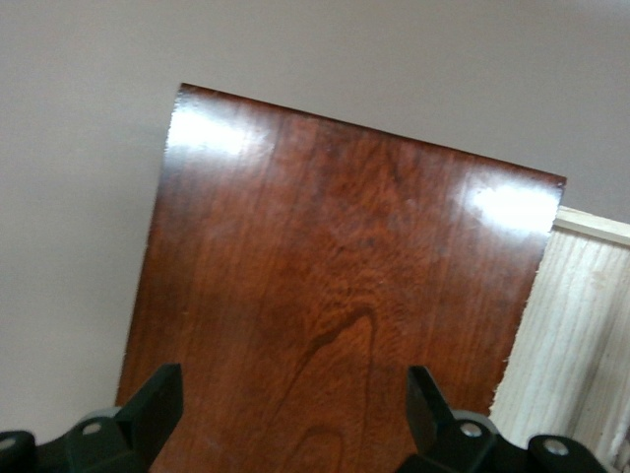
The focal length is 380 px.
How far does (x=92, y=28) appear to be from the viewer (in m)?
0.47

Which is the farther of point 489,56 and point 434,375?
point 489,56

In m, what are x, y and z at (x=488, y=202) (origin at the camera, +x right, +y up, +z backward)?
(0.110, 0.025, -0.244)

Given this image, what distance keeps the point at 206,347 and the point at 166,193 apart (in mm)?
109

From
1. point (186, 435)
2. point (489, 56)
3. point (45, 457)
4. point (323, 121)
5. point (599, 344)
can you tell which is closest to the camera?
point (45, 457)

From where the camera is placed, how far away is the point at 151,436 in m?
0.12

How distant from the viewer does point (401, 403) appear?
0.853ft

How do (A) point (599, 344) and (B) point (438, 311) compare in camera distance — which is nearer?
(B) point (438, 311)

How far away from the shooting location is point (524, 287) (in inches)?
9.73

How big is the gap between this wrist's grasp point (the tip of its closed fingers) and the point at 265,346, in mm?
102

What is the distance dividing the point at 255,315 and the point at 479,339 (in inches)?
5.95

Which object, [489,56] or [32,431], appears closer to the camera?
[489,56]

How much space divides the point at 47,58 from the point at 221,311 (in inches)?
17.34

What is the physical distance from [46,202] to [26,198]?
29 mm

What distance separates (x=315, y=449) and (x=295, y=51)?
1.358 ft

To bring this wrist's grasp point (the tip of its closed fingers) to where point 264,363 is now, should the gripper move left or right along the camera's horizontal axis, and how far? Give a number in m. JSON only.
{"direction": "left", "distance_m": 0.027}

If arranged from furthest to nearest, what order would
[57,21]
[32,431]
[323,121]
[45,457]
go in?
[32,431] → [57,21] → [323,121] → [45,457]

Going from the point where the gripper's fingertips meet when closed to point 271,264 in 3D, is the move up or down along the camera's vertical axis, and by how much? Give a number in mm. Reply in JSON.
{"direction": "up", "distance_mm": 46}

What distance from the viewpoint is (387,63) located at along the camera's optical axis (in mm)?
443

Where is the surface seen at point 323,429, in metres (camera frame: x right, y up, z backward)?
(0.004, -0.132, -0.265)

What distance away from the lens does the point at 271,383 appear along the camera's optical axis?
10.43 inches

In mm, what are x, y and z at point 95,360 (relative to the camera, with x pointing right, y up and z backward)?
(-296, -159, -505)

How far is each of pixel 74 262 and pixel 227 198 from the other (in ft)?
1.17

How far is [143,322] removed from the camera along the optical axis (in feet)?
0.88

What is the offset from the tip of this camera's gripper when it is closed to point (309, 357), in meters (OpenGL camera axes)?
(0.005, -0.017, -0.097)

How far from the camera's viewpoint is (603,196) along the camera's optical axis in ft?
1.44

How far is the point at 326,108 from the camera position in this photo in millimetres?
452
